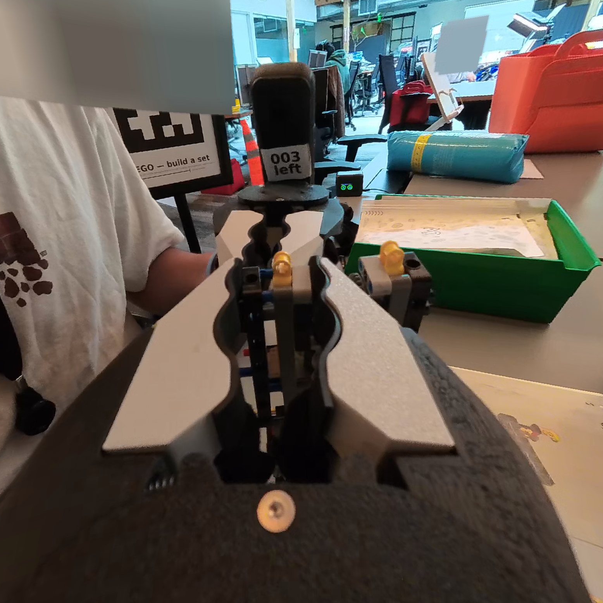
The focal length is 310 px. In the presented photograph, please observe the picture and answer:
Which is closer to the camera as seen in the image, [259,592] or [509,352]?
[259,592]

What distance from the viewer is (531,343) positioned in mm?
421

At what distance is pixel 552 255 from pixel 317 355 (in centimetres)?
47.0

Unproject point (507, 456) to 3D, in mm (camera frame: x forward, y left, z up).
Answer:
(64, -40, -30)

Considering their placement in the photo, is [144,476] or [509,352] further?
[509,352]

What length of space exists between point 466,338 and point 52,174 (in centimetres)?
50.3

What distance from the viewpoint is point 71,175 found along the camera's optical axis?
280 millimetres

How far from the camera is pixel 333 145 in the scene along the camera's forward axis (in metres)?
4.360

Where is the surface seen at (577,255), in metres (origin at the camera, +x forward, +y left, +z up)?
(0.422, -0.350, 0.060)

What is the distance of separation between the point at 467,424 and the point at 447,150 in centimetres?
102.7

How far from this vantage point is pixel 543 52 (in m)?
1.086

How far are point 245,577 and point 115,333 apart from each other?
39.6cm

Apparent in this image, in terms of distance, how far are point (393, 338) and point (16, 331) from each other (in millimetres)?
322

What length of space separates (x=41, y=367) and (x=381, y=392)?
1.108ft

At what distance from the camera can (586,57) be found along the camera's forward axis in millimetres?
913

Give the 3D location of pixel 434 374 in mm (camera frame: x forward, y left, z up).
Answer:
(81, -33, -18)

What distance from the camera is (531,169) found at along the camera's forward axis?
3.189 ft

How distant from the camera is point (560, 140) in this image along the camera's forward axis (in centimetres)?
104.0

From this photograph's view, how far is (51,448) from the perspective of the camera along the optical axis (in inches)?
2.35

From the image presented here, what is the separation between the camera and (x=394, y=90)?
2.868 metres
